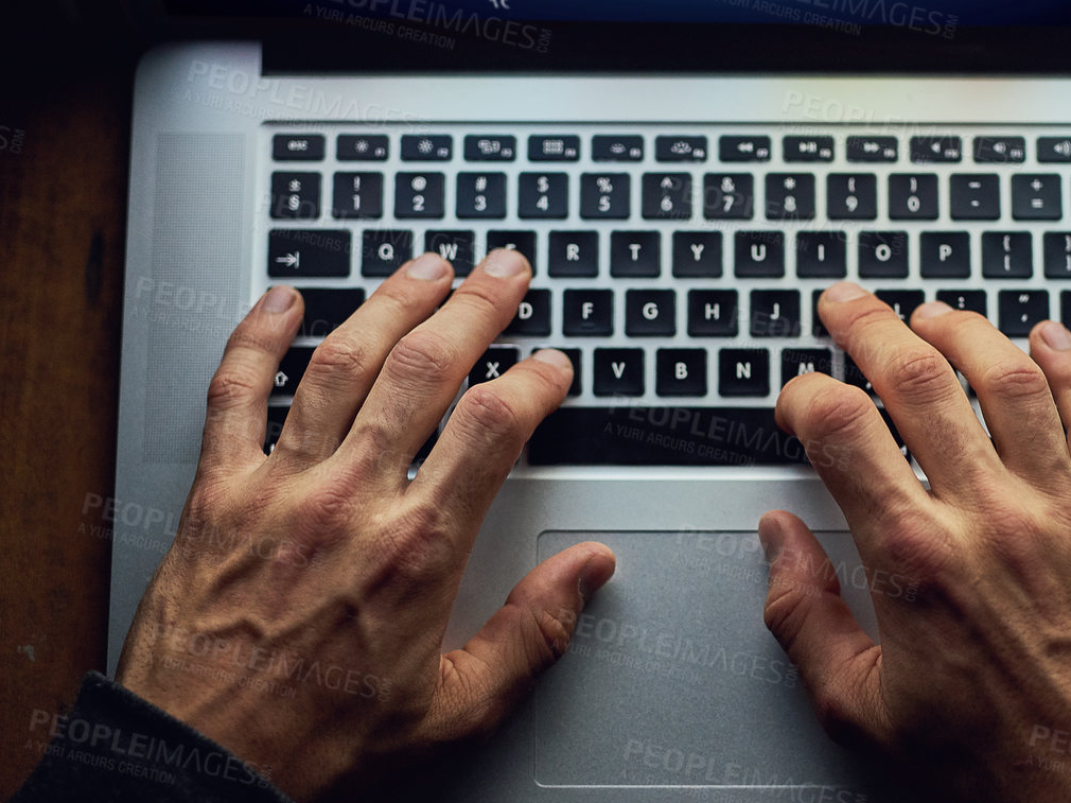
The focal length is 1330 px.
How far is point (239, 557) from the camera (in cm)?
38.8
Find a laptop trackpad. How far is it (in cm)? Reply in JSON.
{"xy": [685, 674], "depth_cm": 39.3}
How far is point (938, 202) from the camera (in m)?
0.408
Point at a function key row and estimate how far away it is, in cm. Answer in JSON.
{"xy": [729, 146], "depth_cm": 41.1}
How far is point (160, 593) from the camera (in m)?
0.390
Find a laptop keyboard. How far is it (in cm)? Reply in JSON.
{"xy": [723, 257], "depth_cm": 40.3}
